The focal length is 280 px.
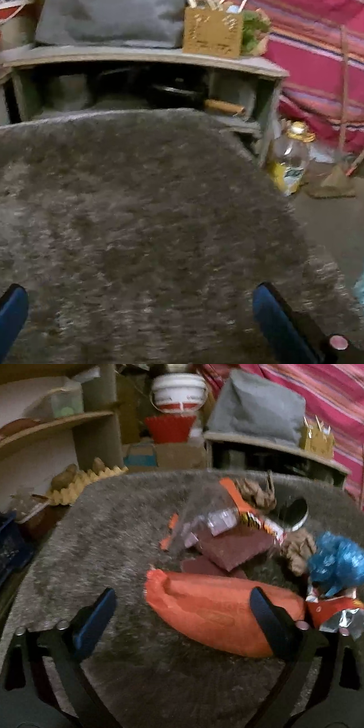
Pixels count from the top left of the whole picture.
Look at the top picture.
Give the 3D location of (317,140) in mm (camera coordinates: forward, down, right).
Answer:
(1272, -216, 693)

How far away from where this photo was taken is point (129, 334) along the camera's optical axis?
153mm

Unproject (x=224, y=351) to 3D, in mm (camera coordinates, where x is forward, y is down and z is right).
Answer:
(149, 105, 31)

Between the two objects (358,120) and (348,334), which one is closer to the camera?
(348,334)

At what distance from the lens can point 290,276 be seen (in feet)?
0.657

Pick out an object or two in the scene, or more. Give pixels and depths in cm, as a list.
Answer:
- low cabinet (138, 57): 64.2 cm
- grey fuzzy table (138, 223): 23.3 cm

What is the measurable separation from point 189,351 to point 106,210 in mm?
144

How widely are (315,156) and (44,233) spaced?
1.391 m

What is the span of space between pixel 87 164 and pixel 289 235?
0.225 meters

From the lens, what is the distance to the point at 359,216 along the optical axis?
3.721 ft

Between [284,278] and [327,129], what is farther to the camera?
[327,129]

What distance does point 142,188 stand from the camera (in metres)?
0.272

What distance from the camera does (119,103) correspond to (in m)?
0.854

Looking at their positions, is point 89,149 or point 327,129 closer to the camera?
point 89,149

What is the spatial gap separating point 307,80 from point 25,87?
44.22 inches

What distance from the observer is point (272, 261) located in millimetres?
212

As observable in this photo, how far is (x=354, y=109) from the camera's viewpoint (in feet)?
3.878

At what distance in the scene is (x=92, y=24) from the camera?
680 mm
